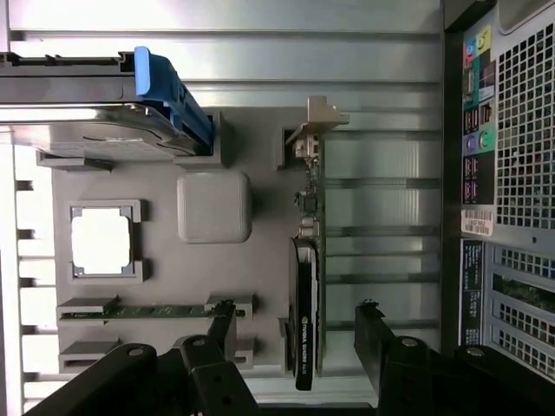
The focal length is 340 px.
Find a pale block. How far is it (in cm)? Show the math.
Pixel: (214, 206)
Edge pixels: (176, 206), (251, 204)
Size in the image = √((251 − 176)² + (206 − 204)²) = 75 px
True size ≈ 2.9 cm
Depth = focal length × true size ÷ size in the image = 340 × 2.9 ÷ 75 = 13.1 cm
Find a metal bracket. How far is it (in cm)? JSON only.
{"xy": [316, 121], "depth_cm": 15.4}
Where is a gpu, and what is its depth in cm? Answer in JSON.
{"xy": [306, 295], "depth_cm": 20.1}
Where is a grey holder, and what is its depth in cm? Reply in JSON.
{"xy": [165, 268], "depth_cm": 27.3}
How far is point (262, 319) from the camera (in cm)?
27.7
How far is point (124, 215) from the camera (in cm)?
25.9
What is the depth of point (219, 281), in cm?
27.6
